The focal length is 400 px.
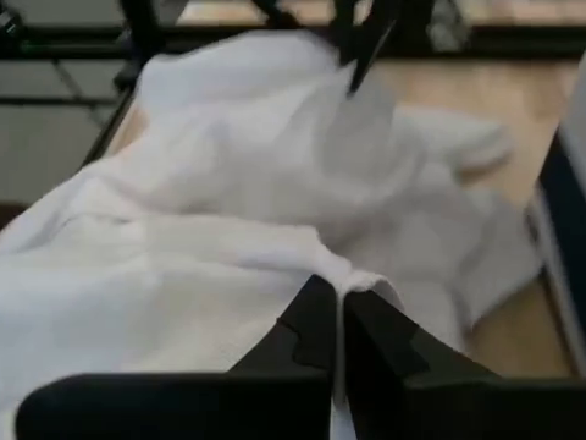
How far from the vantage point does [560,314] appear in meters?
0.300

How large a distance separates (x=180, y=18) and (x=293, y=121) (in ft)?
1.818

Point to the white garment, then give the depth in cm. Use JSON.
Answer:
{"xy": [348, 275], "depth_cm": 10.2}

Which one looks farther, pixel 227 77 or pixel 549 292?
pixel 549 292

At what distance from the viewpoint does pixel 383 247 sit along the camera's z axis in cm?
30.0

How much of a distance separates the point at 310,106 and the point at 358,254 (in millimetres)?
127

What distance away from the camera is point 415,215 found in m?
0.320

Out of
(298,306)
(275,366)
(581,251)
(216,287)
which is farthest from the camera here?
(581,251)

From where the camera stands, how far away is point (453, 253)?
1.017ft

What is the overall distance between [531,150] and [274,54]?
13.24 inches

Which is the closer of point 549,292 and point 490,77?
point 549,292

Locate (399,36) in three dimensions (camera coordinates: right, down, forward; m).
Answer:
(0.143, -0.245, 0.524)

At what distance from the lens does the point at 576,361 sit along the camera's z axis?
0.903 feet

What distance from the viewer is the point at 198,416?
3.5 cm

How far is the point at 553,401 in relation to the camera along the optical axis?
35mm

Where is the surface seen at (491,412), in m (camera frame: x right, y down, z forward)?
(0.019, 0.019, 0.037)

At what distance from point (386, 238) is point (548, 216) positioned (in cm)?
13.8

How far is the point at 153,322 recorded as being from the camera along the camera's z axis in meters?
0.137
